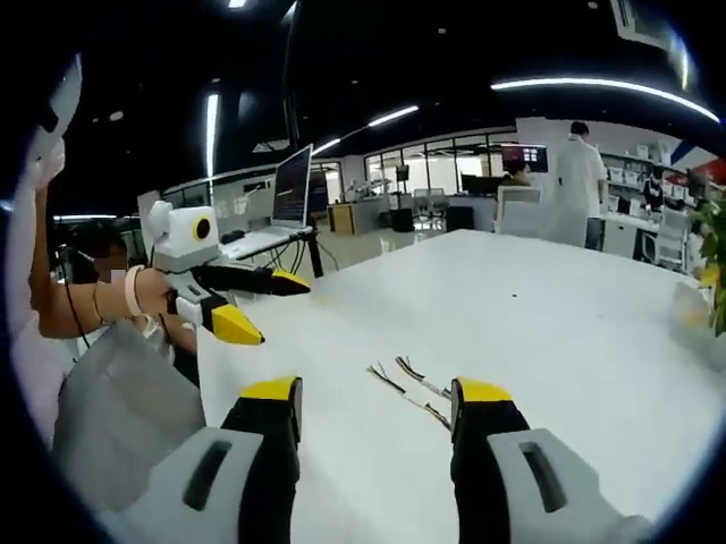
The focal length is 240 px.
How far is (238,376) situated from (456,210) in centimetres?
458.1

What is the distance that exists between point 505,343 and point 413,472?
245 millimetres

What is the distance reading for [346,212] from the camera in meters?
4.955

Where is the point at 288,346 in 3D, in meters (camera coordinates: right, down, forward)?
(-0.149, 0.124, 0.402)

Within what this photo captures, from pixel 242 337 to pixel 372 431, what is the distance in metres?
0.171

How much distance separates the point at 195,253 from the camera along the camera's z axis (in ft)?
0.683

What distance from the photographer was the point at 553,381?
0.750ft

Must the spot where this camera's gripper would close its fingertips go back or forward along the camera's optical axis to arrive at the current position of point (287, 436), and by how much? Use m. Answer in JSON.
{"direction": "back", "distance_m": 0.062}

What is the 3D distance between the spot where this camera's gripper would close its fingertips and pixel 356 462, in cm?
14.8

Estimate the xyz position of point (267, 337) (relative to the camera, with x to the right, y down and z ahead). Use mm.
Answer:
(-206, 119, 434)

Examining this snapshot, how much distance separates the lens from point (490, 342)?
33.7cm

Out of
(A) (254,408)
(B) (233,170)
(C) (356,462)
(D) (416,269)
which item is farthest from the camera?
(B) (233,170)

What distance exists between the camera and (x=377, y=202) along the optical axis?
5081 mm

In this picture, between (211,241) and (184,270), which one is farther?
(211,241)

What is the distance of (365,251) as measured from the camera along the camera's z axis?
374.5 cm

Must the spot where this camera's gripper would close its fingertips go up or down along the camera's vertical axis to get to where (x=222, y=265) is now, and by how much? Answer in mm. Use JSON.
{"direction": "up", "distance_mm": 68}

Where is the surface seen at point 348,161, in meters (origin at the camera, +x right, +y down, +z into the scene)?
(-0.565, -2.906, 5.510)

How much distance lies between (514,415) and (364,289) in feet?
1.757

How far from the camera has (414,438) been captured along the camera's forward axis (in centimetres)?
21.1

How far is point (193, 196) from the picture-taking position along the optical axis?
4.424 metres

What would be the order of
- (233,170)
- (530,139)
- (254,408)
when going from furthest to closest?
(233,170) → (530,139) → (254,408)

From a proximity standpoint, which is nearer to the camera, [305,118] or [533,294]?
[533,294]

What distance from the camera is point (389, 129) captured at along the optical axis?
5.204 meters

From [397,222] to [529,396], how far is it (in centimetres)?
481.4

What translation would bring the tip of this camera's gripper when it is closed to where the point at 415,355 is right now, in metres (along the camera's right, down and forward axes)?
(0.055, 0.062, 0.216)

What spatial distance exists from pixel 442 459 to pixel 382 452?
0.062 m

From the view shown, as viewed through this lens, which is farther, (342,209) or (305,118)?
(342,209)
